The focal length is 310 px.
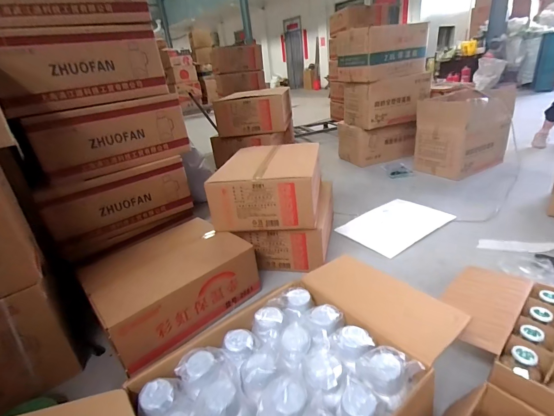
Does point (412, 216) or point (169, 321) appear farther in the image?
point (412, 216)

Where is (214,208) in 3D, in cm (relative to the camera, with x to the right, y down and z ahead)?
(-31.9, 0.1, 156.6)

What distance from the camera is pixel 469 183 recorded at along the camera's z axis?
2.398 m

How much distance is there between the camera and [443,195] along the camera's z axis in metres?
2.462

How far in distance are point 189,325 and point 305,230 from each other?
684 mm

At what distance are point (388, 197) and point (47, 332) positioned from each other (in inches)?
92.57

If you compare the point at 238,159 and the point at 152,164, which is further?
the point at 238,159

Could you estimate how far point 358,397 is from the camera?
76.0 cm

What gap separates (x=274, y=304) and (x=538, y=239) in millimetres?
1548

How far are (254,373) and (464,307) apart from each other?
76.4 cm

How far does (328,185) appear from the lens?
207.0 cm

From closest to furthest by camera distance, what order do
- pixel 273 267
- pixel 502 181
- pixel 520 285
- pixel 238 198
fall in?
pixel 520 285
pixel 238 198
pixel 273 267
pixel 502 181

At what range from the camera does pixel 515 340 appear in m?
0.941

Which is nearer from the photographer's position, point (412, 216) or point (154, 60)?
point (154, 60)

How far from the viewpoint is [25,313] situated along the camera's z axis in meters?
1.083

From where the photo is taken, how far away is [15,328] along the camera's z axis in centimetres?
110.9

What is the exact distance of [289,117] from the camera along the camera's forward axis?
8.472 ft

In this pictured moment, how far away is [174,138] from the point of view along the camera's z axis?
169.5cm

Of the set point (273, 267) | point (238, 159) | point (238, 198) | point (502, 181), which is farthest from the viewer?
point (502, 181)

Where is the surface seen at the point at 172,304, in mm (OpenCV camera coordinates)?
(-428, 396, 1262)

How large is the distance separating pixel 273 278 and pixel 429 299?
0.849 meters

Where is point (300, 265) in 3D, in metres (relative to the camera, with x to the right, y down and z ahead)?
(0.128, 0.313, 1.670)

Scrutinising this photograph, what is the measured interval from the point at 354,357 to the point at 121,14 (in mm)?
1633
